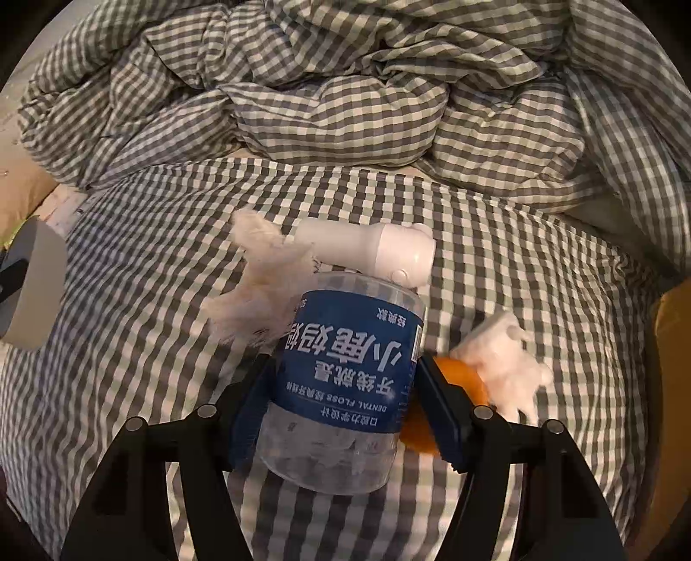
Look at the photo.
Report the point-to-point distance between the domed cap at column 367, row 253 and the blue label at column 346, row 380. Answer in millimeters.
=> Roughly 103mm.
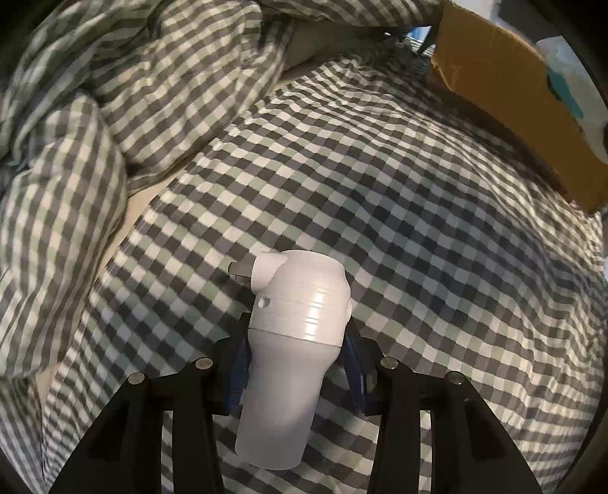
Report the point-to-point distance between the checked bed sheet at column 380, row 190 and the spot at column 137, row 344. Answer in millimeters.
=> Roughly 191mm.
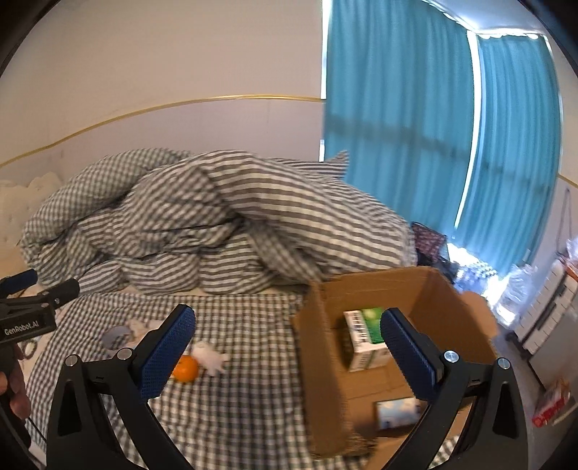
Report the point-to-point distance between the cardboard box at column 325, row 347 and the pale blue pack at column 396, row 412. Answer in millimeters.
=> Roughly 187mm.
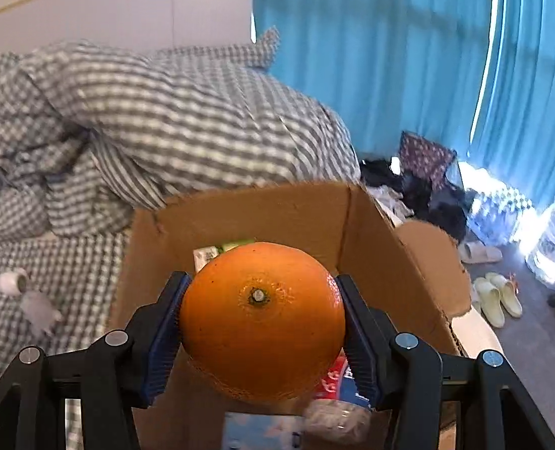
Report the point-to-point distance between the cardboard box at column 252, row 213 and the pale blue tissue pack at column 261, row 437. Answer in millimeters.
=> Roughly 240mm.
